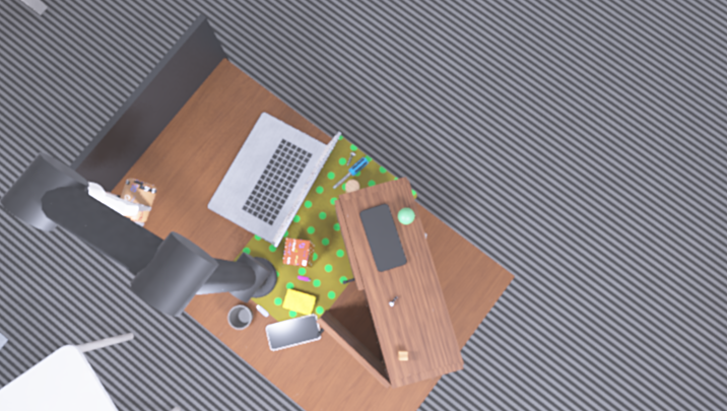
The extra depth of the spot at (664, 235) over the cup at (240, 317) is 0.73 metres.
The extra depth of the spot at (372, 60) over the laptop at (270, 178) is 0.75 metres.
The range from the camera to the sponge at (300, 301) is 1.43 metres.
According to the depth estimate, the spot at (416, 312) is 1.15 metres from the camera.
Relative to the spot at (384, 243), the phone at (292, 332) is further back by 0.27 metres.
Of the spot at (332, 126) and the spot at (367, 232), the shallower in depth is the spot at (367, 232).
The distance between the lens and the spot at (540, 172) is 2.20 metres.
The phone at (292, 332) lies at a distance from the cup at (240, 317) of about 0.17 metres.
